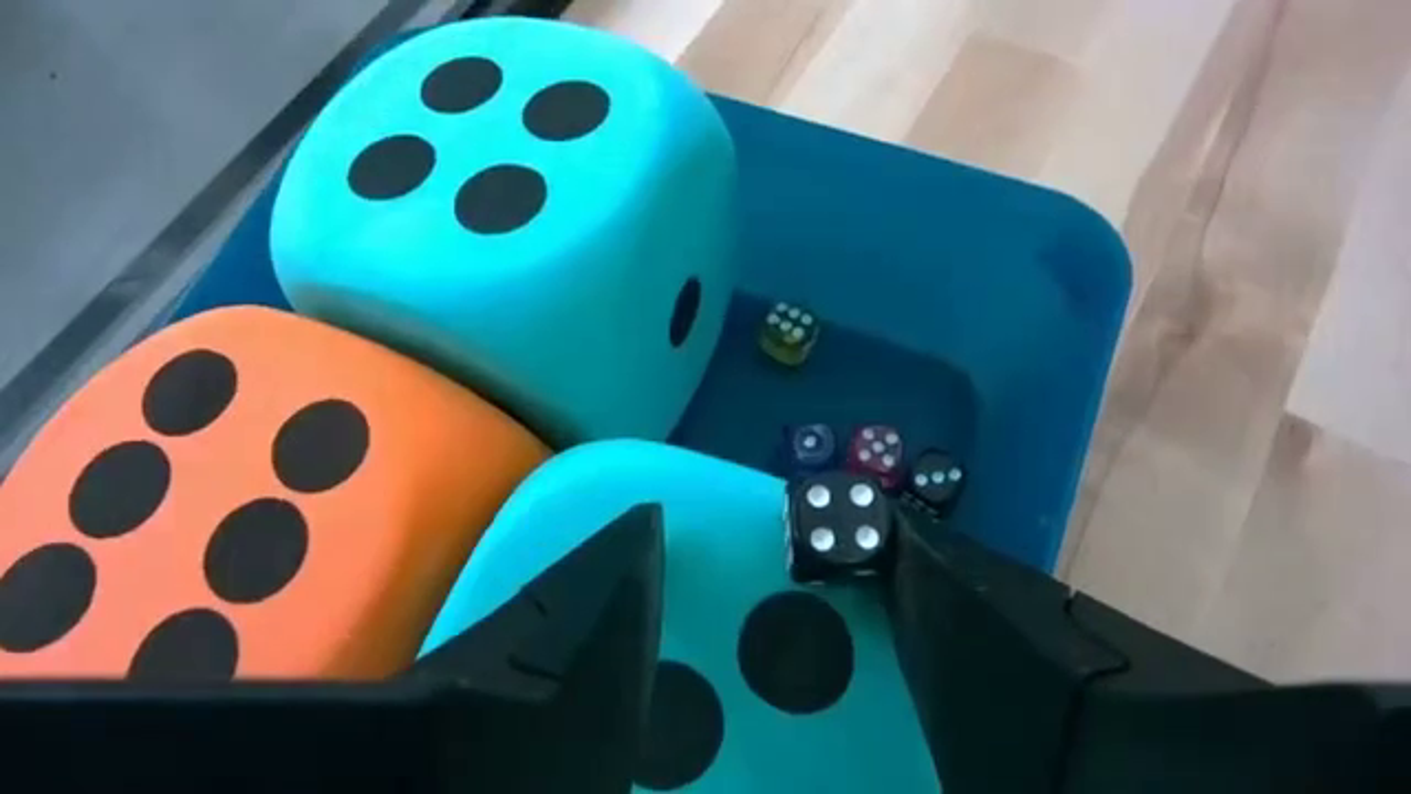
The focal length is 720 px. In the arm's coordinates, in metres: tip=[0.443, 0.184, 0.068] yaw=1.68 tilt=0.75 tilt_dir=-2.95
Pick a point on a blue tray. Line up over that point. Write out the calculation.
Blue tray: at (1037, 287)
Where the gripper would land: (777, 528)
Error right in the image ~ 0.062 m
Error up in the image ~ 0.063 m
Image right, in the arm's axes = (cos(yaw), sin(yaw)) = (cos(1.68), sin(1.68)) = (-0.109, 0.994)
Image up, in the arm's axes = (-sin(yaw), cos(yaw)) = (-0.994, -0.109)
Move = error right * image right + error up * image up = 0.062 * (-0.109, 0.994) + 0.063 * (-0.994, -0.109) = (-0.069, 0.055) m
Target = tip + move = (0.443, 0.184) + (-0.069, 0.055) = (0.374, 0.239) m
Distance to move = sqrt((-0.069)**2 + 0.055**2) = 0.088 m
Lined up before the move (within 0.02 m)? 0.088 >= 0.02, so no
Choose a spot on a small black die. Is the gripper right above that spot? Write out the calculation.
Small black die: at (838, 530)
Where the gripper would land: (777, 528)
Error right in the image ~ 0.009 m
Error up in the image ~ -0.003 m
Image right, in the arm's axes = (cos(yaw), sin(yaw)) = (cos(1.68), sin(1.68)) = (-0.109, 0.994)
Image up, in the arm's axes = (-sin(yaw), cos(yaw)) = (-0.994, -0.109)
Move = error right * image right + error up * image up = 0.009 * (-0.109, 0.994) + (-0.003) * (-0.994, -0.109) = (0.002, 0.009) m
Target = tip + move = (0.443, 0.184) + (0.002, 0.009) = (0.445, 0.193) m
Distance to move = sqrt(0.002**2 + 0.009**2) = 0.009 m
Lined up (within 0.02 m)? 0.009 < 0.02, so yes
